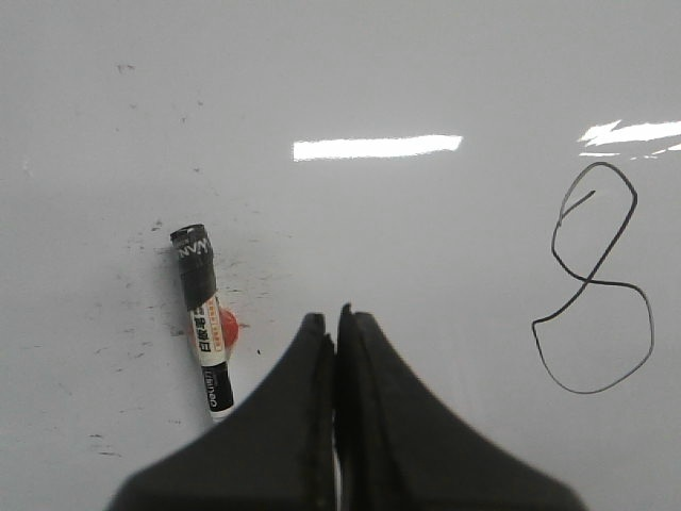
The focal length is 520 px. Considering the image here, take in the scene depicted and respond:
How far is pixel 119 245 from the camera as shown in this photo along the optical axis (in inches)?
12.23

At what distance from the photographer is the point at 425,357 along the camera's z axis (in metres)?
0.352

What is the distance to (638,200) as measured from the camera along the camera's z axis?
1.177 ft

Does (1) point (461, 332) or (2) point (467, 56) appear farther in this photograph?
(1) point (461, 332)

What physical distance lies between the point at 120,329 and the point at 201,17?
190 mm

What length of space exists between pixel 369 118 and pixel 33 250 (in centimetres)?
21.2

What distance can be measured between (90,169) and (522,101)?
0.267 meters

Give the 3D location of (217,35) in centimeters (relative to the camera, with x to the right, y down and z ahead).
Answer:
(-7.2, -11.3, 30.4)

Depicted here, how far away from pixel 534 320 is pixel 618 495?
155 mm

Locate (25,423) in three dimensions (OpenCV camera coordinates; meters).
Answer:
(-0.190, 0.115, 0.316)

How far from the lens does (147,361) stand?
0.322 metres

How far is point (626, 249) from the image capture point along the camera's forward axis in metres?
0.362

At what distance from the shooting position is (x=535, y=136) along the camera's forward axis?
0.342 metres

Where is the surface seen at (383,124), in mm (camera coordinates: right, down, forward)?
(26, -67, 325)

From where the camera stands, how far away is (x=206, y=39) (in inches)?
11.93

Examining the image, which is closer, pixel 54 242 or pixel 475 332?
pixel 54 242

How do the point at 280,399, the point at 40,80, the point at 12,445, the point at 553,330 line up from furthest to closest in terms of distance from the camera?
1. the point at 553,330
2. the point at 12,445
3. the point at 40,80
4. the point at 280,399

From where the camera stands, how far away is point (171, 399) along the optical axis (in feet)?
1.077

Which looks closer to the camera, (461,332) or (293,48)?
(293,48)

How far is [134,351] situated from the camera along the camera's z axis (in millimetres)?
320

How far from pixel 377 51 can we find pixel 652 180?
0.682 feet

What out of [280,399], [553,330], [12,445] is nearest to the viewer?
[280,399]

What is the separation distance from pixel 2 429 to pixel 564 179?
385 millimetres
